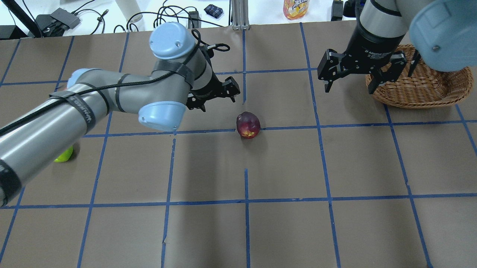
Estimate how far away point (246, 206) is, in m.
0.78
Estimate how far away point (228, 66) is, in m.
0.99
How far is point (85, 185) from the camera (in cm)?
83.2
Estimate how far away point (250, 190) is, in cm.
79.8
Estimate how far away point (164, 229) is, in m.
0.76
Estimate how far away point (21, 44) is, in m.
1.11
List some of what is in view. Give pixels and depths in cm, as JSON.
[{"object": "white paper cup", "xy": [129, 8], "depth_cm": 116.9}, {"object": "yellow juice bottle", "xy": [293, 9], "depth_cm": 113.9}, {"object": "aluminium frame post", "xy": [240, 20], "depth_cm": 102.5}]
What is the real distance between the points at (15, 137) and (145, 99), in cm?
18.6
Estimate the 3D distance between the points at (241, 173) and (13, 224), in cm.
71.5
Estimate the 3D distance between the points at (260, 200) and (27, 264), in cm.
69.1
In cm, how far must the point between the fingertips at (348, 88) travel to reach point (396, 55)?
11.4
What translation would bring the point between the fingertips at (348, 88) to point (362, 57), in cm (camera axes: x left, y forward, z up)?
2.9, -12.6, 3.1
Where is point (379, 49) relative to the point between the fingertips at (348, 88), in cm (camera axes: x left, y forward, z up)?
1.3, -15.2, 3.6
